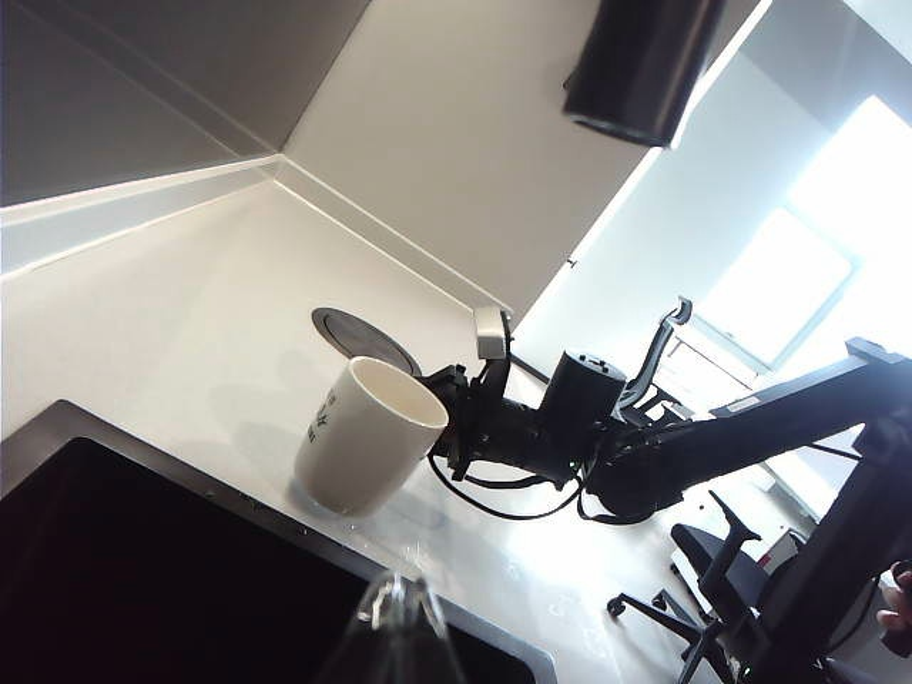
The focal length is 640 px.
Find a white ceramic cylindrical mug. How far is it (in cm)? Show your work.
Pixel: (378, 423)
Edge pixels: (323, 505), (410, 374)
Span in the image = √((410 − 323)² + (505 − 374)²) = 157 px
True span ≈ 11.9 cm
Depth = focal length × true span / span in the image = 640 × 11.9 / 157 = 48.5 cm
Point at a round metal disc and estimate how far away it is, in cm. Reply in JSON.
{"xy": [352, 335], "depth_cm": 84.8}
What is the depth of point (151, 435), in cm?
45.4
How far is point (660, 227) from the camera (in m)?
3.656
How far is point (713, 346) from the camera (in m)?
3.951
